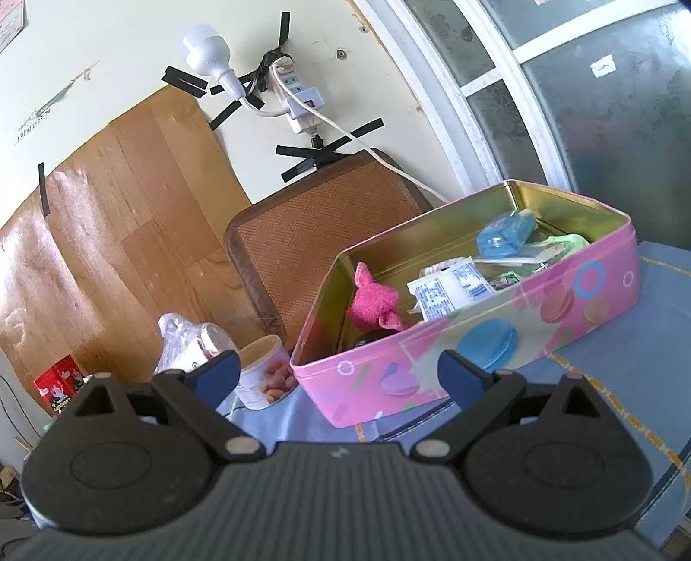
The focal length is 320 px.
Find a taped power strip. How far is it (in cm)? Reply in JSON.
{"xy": [298, 99], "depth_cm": 47.4}
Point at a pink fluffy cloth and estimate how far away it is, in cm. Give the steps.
Pixel: (373, 302)
Opposite edges: (353, 297), (399, 296)
Apparent span = √((399 − 353)² + (297 − 296)²) = 46 px
Real span ≈ 5.2 cm
Depth = focal length × real span ÷ apparent span = 320 × 5.2 ÷ 46 = 36.2 cm
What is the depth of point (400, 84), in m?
0.60
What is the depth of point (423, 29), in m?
0.50
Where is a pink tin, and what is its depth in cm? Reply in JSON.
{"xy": [475, 345], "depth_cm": 20.4}
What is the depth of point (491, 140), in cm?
55.8
